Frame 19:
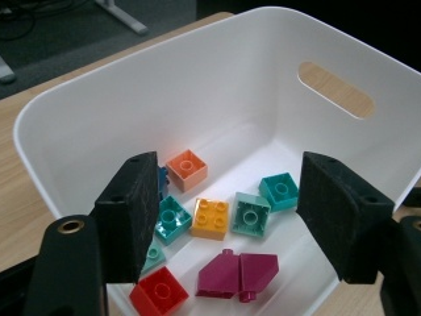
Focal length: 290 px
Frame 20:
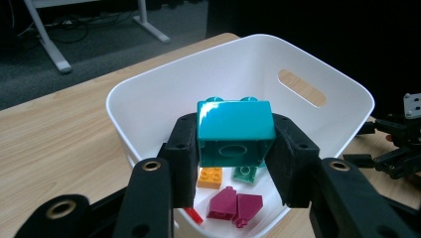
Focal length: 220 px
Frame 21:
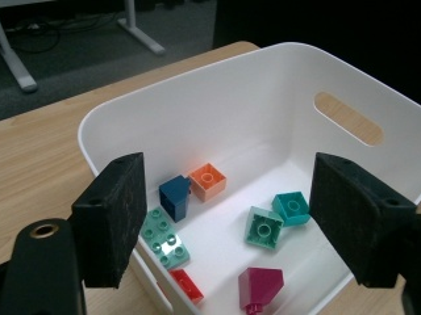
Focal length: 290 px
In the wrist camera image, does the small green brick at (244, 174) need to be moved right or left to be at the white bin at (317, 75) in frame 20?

right

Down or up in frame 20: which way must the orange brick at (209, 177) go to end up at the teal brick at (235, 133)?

up

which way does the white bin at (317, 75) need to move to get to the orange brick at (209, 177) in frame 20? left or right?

left

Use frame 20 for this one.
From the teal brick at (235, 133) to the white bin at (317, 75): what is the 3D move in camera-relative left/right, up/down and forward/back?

13.5 cm right / 6.7 cm up / 20.3 cm forward

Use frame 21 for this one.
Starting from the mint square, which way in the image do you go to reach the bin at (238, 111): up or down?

up

